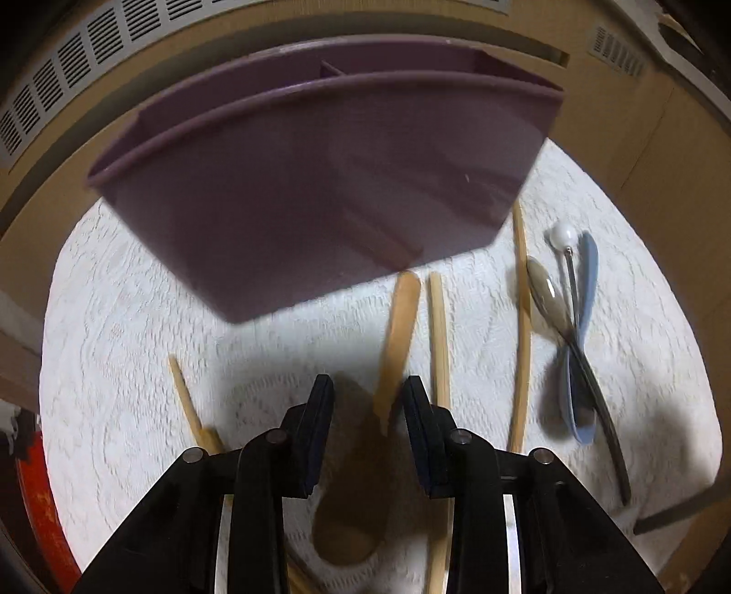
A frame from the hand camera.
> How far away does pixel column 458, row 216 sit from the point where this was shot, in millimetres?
120 mm
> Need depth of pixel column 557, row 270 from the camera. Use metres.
0.152 m
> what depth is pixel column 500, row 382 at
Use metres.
0.124 m
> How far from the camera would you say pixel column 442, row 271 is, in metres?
0.152 m
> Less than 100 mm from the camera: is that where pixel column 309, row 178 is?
yes
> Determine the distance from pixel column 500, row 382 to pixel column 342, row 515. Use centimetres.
9.7 cm
